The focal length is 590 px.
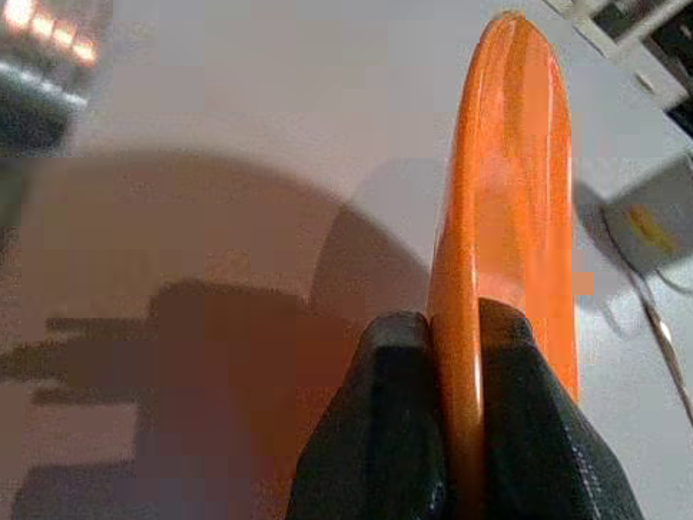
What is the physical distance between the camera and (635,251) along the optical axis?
0.434m

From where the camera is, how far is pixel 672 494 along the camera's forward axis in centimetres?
30.8

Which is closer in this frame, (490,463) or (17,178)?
(490,463)

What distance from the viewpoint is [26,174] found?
160 millimetres

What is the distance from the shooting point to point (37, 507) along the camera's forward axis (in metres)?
0.125

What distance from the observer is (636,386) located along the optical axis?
344mm

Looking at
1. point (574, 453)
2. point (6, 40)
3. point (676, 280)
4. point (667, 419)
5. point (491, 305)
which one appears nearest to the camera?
point (574, 453)

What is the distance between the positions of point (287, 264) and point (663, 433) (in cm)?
27.4

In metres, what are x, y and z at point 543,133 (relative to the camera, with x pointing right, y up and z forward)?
(0.071, 0.045, 0.204)

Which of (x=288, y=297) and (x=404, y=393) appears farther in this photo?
(x=288, y=297)

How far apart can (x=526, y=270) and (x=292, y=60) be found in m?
0.148

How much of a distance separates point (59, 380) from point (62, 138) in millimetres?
71

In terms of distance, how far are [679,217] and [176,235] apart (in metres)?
0.380

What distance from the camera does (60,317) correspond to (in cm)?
14.6

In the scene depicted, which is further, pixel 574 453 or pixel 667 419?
pixel 667 419

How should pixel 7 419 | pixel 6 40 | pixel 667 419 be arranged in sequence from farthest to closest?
pixel 667 419 > pixel 6 40 > pixel 7 419

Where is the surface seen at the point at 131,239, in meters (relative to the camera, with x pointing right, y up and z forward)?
(-0.061, 0.006, 0.169)

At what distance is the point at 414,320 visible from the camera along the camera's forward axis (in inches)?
3.29

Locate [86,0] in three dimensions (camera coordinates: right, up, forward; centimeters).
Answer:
(-8.7, 8.7, 20.2)

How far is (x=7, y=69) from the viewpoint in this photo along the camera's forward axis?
0.167 m

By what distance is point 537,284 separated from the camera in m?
0.210

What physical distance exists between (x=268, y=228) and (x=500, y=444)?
0.155m

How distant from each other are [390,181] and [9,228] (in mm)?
162
